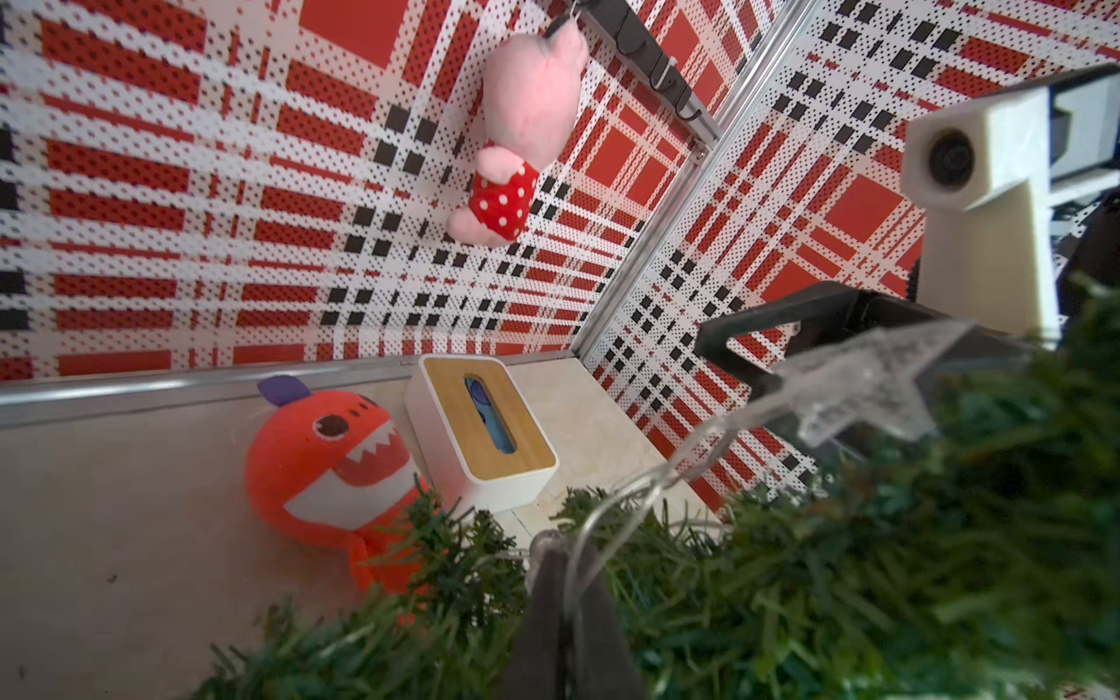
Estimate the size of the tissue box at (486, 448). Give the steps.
True span ≈ 18.6 cm
Opposite edges: (454, 355), (507, 508)
Span in pixels = √((507 - 454)² + (508 - 355)²) = 162 px
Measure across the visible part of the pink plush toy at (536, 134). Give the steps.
True span ≈ 7.5 cm
Opposite edges: (485, 122), (566, 142)
Span in pixels = √((566 - 485)² + (142 - 122)²) = 83 px
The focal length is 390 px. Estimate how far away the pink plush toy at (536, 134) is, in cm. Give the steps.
Depth = focal length × true span / span in pixels = 390 × 7.5 / 83 = 35.2 cm
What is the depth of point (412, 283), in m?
0.522
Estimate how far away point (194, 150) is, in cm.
29.8
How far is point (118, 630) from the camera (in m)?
0.235
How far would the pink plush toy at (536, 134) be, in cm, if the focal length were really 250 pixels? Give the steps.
Depth = focal length × true span / span in pixels = 250 × 7.5 / 83 = 22.6 cm
